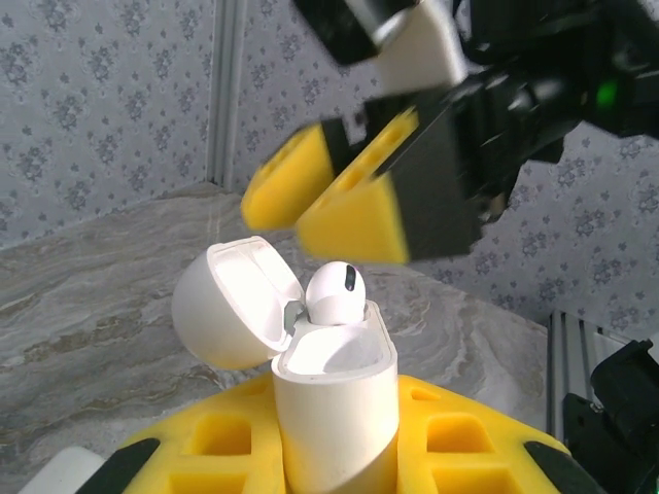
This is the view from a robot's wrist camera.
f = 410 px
The lid seen at (233, 304) closer than the surface at (219, 224)? (yes/no)
Answer:
yes
Please give distance of the lid seen at (233, 304) from the case seen at (335, 413). Give it in cm.
Answer:
That's roughly 2.2 centimeters.
distance the surface at (36, 22) and the surface at (132, 344)
Give it in cm.
Answer:
Straight line: 41.8 centimeters.
How far from the camera would you say the case seen at (335, 413) is in cm?
Answer:
Somewhere near 6.0 centimeters.
Say the depth of the surface at (140, 159). Give it in cm.
Answer:
Around 71.8 centimeters.
How much depth separates the surface at (36, 22) from the surface at (577, 284) in cm?
Answer:
Around 17.2 centimeters deeper.
Of the surface at (577, 244) and the surface at (158, 391), which has the smaller depth?
Answer:
The surface at (158, 391) is nearer the lens.
